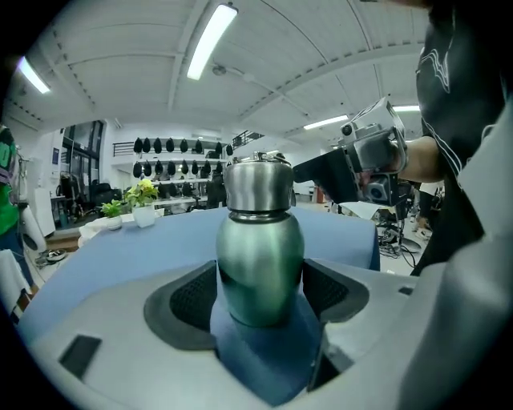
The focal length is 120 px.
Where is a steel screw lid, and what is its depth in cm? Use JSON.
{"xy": [258, 186], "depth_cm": 7.8}
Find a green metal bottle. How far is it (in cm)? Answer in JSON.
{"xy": [260, 257], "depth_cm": 6.2}
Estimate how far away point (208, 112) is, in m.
2.584
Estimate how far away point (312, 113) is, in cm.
274.1
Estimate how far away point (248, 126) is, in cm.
335.4
